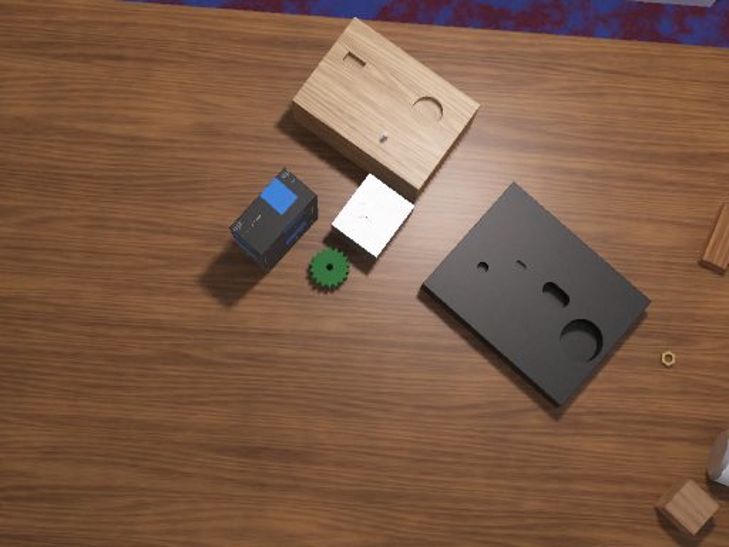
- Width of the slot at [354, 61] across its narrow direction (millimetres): 11 millimeters
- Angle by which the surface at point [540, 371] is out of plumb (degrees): 90 deg
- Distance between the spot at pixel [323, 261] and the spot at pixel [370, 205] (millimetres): 73 millimeters
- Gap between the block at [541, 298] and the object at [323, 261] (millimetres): 72 millimeters
